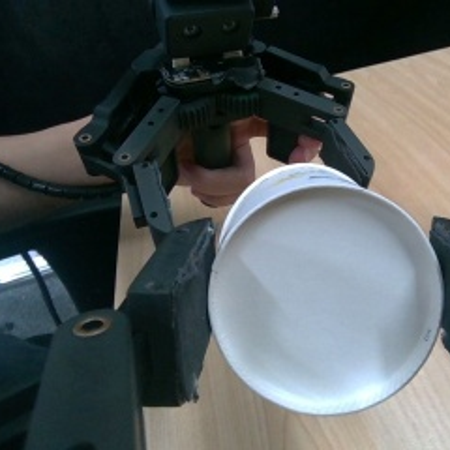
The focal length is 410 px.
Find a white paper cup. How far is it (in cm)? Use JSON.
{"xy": [327, 291], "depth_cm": 8.9}
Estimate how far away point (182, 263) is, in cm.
7.8
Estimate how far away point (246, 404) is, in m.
0.22
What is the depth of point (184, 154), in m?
0.26
